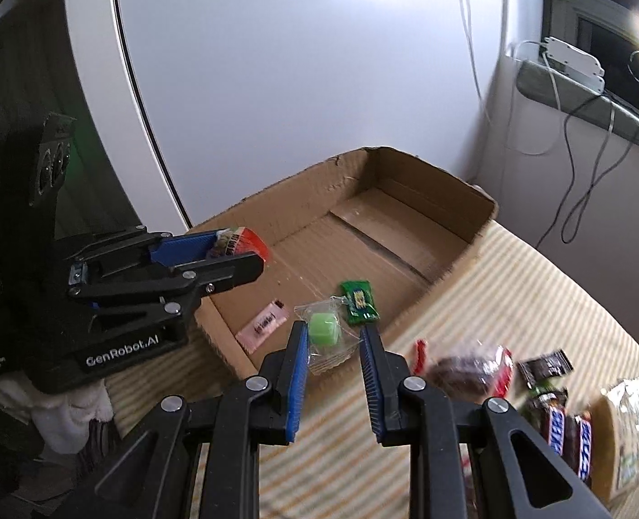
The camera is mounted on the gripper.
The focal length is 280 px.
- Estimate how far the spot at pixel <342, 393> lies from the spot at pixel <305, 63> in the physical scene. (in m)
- 0.288 m
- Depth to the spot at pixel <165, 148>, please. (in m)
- 0.197 m
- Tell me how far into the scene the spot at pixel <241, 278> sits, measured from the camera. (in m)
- 0.153 m
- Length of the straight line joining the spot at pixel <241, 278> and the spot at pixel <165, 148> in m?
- 0.141 m
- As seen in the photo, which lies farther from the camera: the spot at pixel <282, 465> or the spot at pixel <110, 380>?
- the spot at pixel <110, 380>
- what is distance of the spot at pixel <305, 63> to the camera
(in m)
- 0.221 m
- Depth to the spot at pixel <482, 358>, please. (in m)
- 0.164 m
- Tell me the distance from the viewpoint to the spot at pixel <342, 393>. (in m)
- 0.181 m
